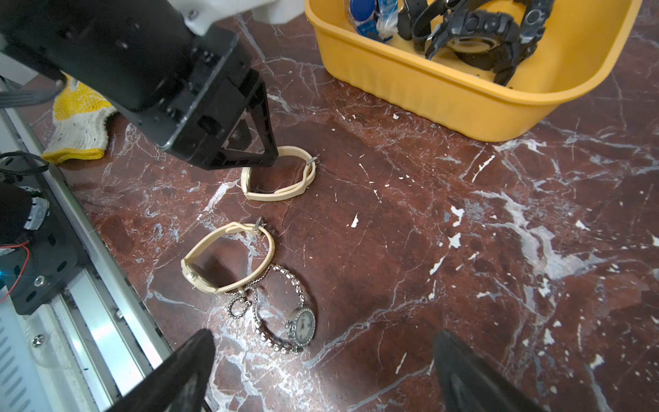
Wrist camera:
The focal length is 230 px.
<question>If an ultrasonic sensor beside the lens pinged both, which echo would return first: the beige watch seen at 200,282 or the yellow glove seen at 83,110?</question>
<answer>the beige watch</answer>
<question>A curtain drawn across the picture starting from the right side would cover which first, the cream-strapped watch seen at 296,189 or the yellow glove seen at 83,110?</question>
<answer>the cream-strapped watch</answer>
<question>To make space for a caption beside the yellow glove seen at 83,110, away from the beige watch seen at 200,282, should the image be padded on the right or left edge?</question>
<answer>left</answer>
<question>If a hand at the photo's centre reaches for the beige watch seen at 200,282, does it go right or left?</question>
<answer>left</answer>
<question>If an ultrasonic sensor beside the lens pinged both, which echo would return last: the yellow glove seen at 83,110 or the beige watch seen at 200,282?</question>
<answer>the yellow glove</answer>
